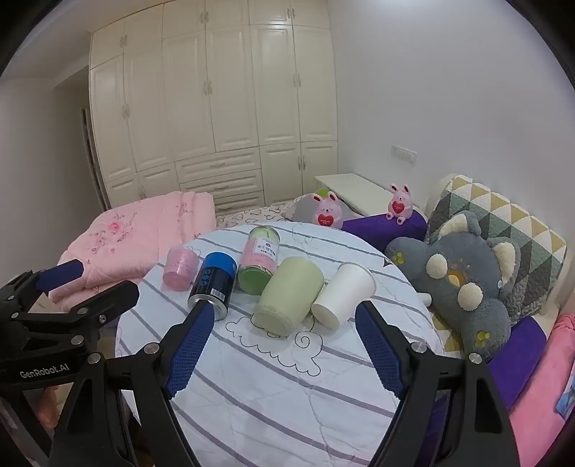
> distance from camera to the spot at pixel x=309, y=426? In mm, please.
185 mm
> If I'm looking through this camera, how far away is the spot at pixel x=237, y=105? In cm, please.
163.1 cm
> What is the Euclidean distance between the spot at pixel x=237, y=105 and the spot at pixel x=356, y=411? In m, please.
2.081 m
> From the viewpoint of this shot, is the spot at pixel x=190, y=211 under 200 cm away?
yep
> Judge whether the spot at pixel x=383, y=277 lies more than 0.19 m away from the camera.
yep
